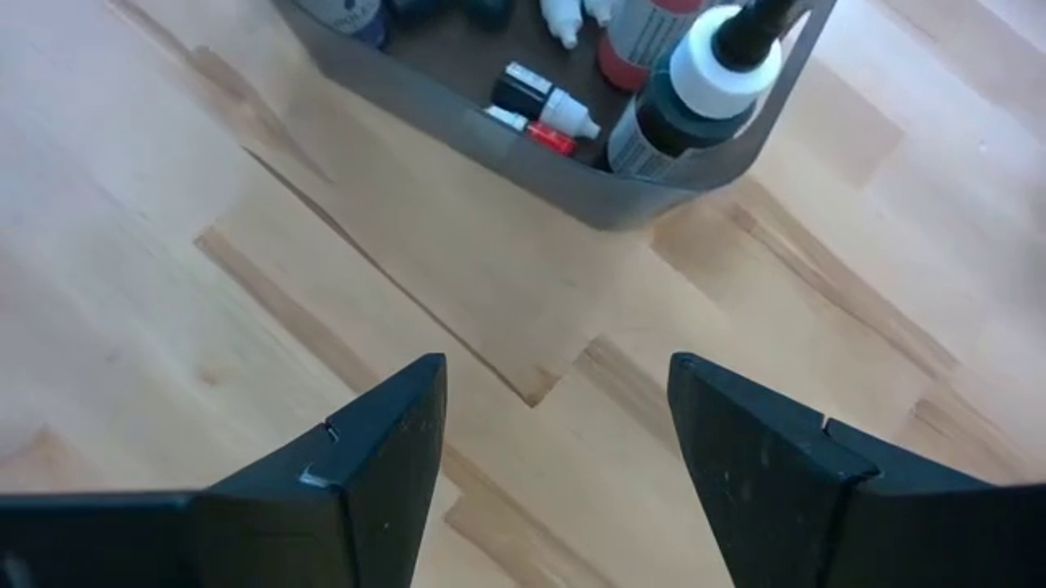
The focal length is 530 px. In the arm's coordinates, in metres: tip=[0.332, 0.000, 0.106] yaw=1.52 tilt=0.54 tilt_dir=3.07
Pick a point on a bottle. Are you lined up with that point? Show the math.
Bottle: at (525, 92)
Where the gripper would land: (542, 386)
Gap right in the picture ≈ -0.007 m
Gap up in the picture ≈ 0.126 m
Picture right, in the arm's axes = (cos(yaw), sin(yaw)) = (cos(1.52), sin(1.52)) = (0.051, 0.999)
Picture up, in the arm's axes = (-sin(yaw), cos(yaw)) = (-0.999, 0.051)
Move = gap right * picture right + gap up * picture up = -0.007 * (0.051, 0.999) + 0.126 * (-0.999, 0.051) = (-0.126, -0.001) m
New position = tip + move = (0.332, 0.000) + (-0.126, -0.001) = (0.206, -0.001) m
Distance to move = sqrt((-0.126)^2 + (-0.001)^2) = 0.126 m
Lined up (within 0.02 m)? 0.126 >= 0.02, so no
